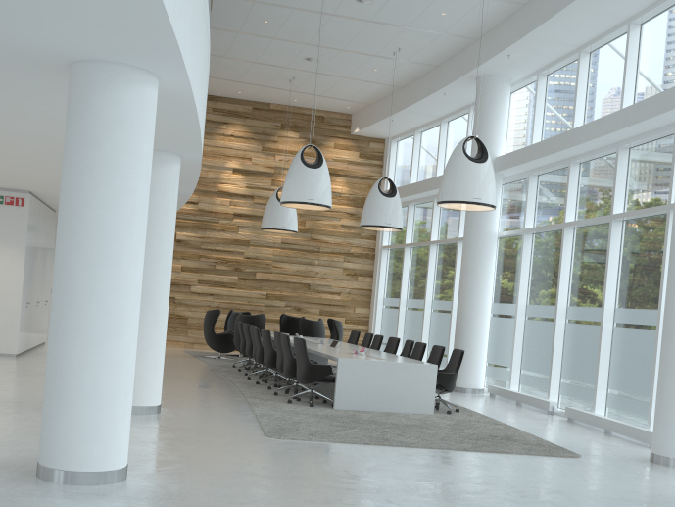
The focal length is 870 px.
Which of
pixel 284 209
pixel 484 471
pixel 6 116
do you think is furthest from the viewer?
pixel 284 209

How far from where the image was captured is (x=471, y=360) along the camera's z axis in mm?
16674

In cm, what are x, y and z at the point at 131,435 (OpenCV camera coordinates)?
(-206, 182, 859)

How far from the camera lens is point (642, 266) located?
12429mm

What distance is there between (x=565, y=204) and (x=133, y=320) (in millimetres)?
9877

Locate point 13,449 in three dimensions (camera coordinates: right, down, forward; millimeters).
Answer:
(-2794, 1687, 7389)

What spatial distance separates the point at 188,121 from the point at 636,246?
23.8ft

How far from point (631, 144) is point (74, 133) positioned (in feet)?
29.7

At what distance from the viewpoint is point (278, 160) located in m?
23.6

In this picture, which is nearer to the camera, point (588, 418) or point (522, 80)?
point (588, 418)

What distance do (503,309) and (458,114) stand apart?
5.28m

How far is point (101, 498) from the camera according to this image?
5.93 metres

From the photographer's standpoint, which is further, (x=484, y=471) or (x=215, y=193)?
(x=215, y=193)

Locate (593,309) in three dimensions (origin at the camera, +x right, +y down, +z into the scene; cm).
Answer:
(405, 89, 1372)

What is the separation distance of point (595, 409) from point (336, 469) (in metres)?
6.52

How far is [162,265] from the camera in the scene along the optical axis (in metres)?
10.3

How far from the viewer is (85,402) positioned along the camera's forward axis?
6306 millimetres

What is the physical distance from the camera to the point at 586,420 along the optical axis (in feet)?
41.7

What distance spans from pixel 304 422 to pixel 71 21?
6.24 metres

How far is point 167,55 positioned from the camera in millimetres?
6151

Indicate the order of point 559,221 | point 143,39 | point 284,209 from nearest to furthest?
point 143,39 → point 559,221 → point 284,209

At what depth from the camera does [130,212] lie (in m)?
6.51
